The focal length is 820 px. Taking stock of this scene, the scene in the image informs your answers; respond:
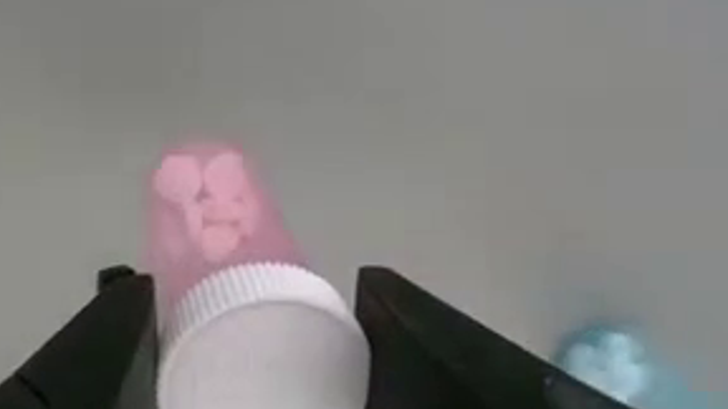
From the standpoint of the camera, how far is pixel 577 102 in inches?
7.18

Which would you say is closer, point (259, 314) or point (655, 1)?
point (259, 314)

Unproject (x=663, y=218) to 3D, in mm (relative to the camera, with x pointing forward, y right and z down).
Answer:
(198, 65, 3)

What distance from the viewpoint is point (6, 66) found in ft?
0.513

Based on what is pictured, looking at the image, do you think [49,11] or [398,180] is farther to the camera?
[398,180]

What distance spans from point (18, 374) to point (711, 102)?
0.161m

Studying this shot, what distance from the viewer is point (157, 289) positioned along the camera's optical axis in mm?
101

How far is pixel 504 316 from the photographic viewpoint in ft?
0.647

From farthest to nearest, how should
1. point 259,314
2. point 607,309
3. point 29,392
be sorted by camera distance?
point 607,309, point 259,314, point 29,392

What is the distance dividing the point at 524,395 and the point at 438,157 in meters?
0.108

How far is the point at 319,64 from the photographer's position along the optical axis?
0.168 meters

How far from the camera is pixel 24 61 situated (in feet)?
0.514

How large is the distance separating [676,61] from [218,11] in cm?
9.6

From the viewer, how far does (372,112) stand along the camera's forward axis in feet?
0.571

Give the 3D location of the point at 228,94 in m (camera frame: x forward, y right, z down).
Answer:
(0.167, -0.028, -0.023)

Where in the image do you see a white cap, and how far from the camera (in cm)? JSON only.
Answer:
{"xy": [261, 372], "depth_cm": 9.4}

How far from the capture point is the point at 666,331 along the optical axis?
21.0 cm

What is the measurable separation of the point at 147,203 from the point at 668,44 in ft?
0.371
